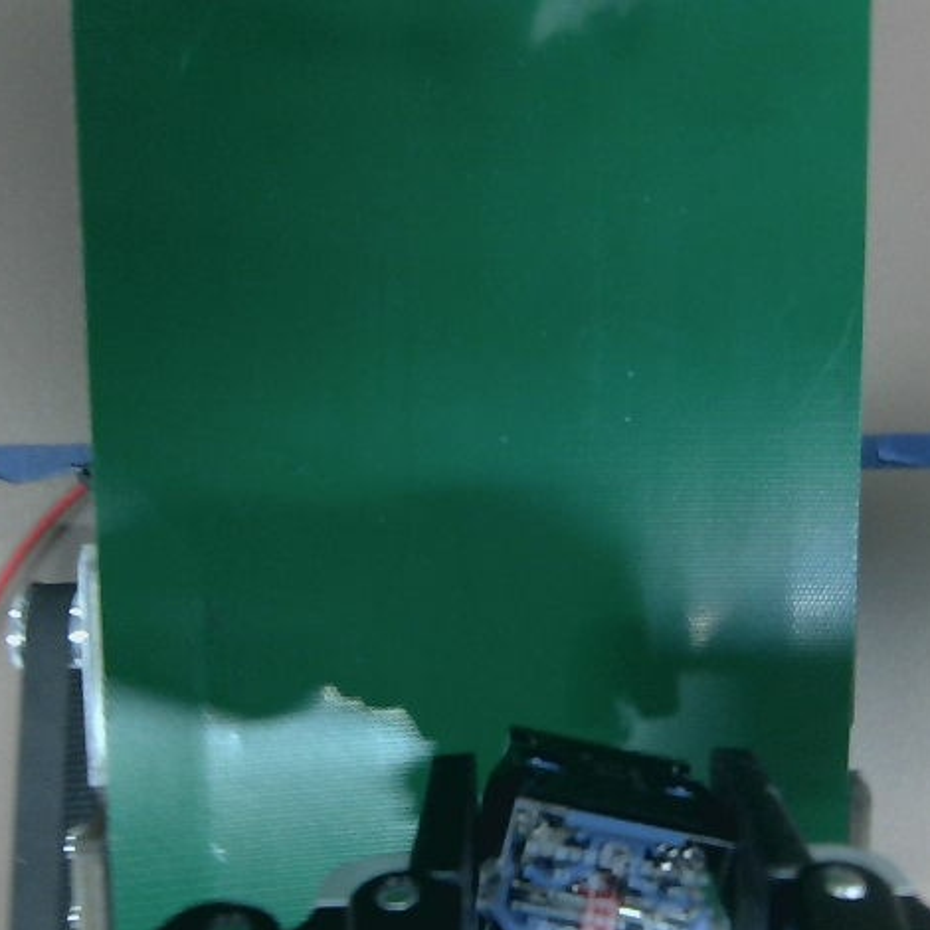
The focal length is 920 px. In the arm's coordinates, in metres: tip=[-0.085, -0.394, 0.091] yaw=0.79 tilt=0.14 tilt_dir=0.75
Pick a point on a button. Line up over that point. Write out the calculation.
Button: at (604, 873)
Where the gripper would land: (590, 806)
Error right in the picture ~ -0.003 m
Error up in the picture ~ 0.001 m
Picture right, in the arm's axes = (cos(yaw), sin(yaw)) = (cos(0.79), sin(0.79)) = (0.704, 0.710)
Picture up, in the arm's axes = (-sin(yaw), cos(yaw)) = (-0.710, 0.704)
Move = error right * picture right + error up * picture up = -0.003 * (0.704, 0.710) + 0.001 * (-0.710, 0.704) = (-0.003, -0.001) m
New position = tip + move = (-0.085, -0.394) + (-0.003, -0.001) = (-0.088, -0.395) m
Length of the move = sqrt((-0.003)**2 + (-0.001)**2) = 0.003 m
Lined up before moving (within 0.02 m)? 0.003 < 0.02, so yes
